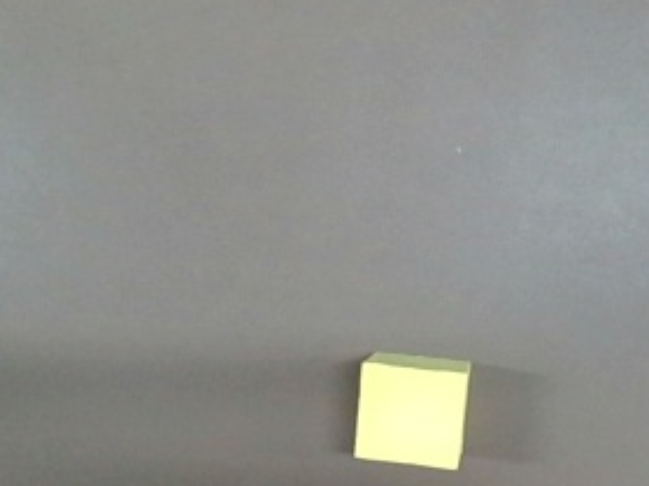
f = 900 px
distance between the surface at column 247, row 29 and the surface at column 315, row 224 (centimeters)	13.2
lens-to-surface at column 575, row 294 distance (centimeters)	56.7
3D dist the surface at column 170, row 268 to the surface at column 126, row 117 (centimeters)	10.2
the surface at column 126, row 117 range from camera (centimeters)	62.7
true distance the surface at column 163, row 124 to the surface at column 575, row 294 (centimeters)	29.0
